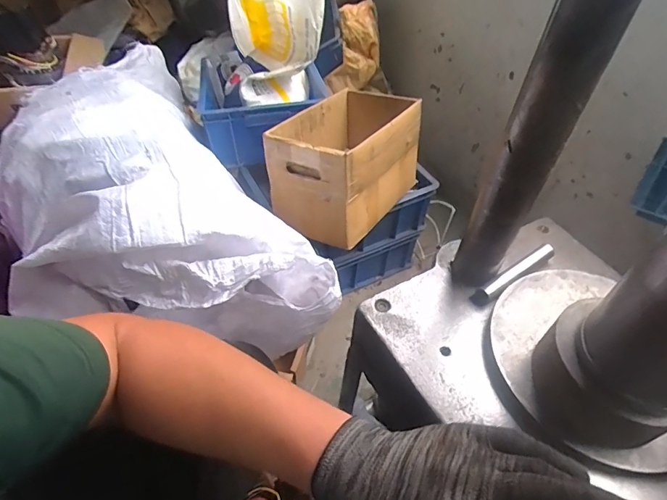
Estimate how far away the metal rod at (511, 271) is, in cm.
63.1
